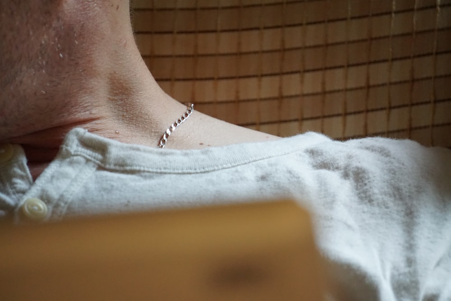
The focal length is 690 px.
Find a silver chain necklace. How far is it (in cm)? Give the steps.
Position in the image: (176, 125)
Edges: (158, 146), (193, 104)
Apparent size = √((193 − 158)² + (146 − 104)²) = 55 px
Physical size ≈ 4.5 cm
Depth = focal length × physical size ÷ apparent size = 690 × 4.5 ÷ 55 = 56.5 cm
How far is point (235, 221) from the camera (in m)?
0.344
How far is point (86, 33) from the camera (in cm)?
53.8
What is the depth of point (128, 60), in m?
0.569
